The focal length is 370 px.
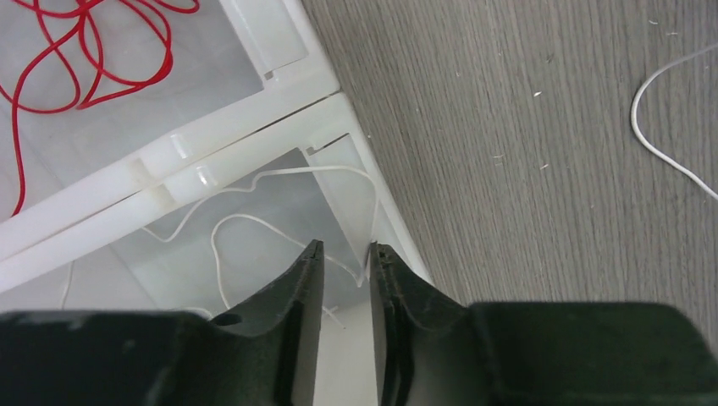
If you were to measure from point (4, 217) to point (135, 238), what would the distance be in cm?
8.3

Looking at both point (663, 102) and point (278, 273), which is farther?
point (278, 273)

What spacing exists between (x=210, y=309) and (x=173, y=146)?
0.156 meters

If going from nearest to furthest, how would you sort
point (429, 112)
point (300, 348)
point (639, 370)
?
point (639, 370), point (300, 348), point (429, 112)

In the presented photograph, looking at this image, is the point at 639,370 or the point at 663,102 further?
the point at 663,102

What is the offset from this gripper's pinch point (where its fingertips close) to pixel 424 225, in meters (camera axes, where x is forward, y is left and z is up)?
(0.044, -0.038, 0.007)

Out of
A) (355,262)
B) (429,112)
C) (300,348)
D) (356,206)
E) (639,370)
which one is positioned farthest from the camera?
(355,262)

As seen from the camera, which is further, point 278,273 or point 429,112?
point 278,273

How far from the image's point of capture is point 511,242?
0.192m

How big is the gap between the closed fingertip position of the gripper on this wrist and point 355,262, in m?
0.055

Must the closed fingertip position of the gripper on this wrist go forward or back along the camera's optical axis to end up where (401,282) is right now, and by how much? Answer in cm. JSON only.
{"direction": "back", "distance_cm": 5.1}

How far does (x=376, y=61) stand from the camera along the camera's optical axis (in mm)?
165

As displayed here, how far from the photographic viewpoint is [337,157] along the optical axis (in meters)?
0.136

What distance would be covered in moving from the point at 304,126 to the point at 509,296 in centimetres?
15.2

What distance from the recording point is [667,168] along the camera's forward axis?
170 millimetres

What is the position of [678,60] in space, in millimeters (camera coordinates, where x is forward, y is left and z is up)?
(152, -134, 60)

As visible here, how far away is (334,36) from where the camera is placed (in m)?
0.163

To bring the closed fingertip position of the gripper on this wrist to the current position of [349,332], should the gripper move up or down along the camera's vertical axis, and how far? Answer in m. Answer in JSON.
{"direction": "down", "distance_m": 0.052}

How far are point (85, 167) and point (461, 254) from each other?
210 millimetres

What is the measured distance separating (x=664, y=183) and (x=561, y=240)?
0.052 meters

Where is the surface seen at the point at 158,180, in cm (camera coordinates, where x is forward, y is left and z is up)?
(10.5, 5.8, 0.7)

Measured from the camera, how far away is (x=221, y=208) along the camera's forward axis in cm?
20.0

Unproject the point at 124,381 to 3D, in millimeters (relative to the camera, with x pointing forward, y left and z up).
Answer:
(30, 19, -15)

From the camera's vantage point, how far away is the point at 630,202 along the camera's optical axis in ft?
0.582

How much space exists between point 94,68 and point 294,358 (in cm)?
18.4

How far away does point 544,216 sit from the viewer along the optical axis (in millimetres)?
185

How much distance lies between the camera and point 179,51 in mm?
169
